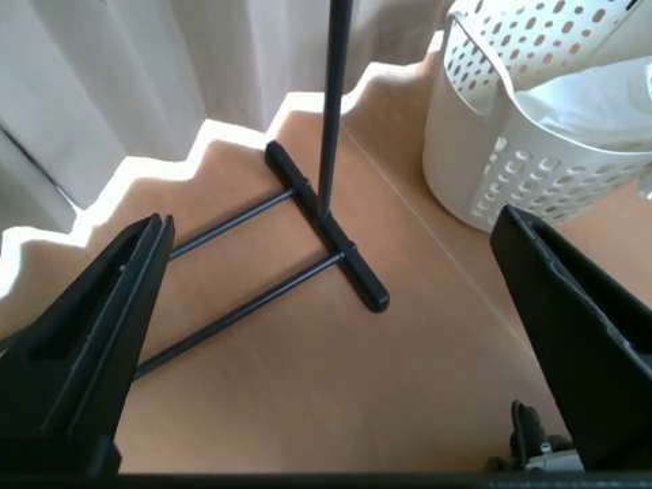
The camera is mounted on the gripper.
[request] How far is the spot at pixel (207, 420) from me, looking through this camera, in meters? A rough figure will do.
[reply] 0.72 m
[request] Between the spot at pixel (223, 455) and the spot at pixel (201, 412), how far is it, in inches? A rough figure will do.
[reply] 3 in
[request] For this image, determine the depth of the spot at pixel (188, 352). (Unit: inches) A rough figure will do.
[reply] 30 in
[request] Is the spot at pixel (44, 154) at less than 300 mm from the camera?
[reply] no
